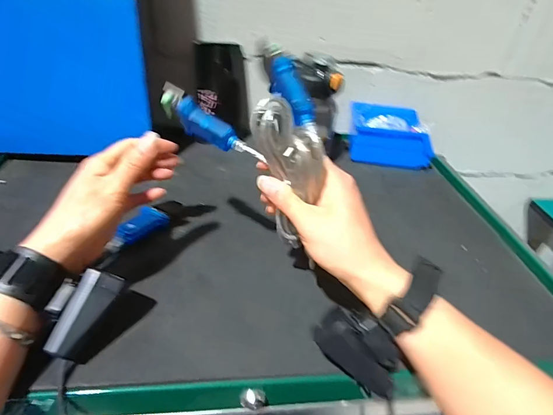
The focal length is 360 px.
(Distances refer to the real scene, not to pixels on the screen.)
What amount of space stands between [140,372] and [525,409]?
0.947 feet

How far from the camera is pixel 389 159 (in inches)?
23.79

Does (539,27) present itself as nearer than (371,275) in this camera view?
No

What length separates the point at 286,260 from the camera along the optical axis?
0.413m

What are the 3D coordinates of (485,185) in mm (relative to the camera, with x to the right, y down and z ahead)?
(464, -49, 795)

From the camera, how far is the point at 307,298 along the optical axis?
1.227 ft

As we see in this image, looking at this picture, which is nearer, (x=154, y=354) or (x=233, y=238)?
(x=154, y=354)

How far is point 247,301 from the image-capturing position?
1.208ft

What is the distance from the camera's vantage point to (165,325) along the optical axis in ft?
1.089

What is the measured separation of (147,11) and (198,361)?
49.5cm

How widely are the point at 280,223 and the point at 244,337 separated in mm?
113

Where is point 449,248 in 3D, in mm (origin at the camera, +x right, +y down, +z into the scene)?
(227, 53, 469)

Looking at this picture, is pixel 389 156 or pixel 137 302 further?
pixel 389 156

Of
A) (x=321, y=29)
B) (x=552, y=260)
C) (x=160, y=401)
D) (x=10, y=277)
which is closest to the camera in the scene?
(x=10, y=277)

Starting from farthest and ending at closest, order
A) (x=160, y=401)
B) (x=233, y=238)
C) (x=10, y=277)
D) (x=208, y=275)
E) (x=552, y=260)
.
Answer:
(x=552, y=260) → (x=233, y=238) → (x=208, y=275) → (x=160, y=401) → (x=10, y=277)

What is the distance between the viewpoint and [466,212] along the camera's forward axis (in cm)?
50.4

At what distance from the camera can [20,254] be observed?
0.863ft

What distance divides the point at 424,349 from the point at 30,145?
1.182 metres

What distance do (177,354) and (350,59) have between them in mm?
526

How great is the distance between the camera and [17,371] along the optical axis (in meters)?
0.264

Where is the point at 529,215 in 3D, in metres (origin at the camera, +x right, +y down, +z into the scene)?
(0.596, 0.020, 0.840)

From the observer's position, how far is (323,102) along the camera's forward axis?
56.3 cm

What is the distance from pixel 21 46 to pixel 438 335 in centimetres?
116.6
